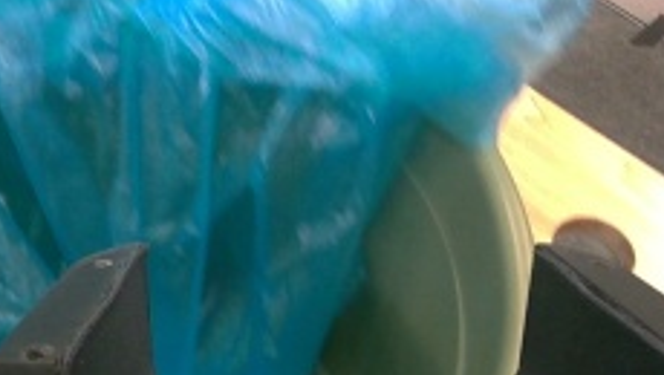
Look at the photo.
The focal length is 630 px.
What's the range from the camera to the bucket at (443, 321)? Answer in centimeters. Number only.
18.0
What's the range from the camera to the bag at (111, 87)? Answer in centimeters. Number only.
18.2
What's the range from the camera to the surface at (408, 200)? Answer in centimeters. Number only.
19.5
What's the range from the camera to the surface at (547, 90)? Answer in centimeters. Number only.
145.5
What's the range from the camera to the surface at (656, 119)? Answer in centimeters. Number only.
142.4
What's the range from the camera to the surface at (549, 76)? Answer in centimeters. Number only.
148.4
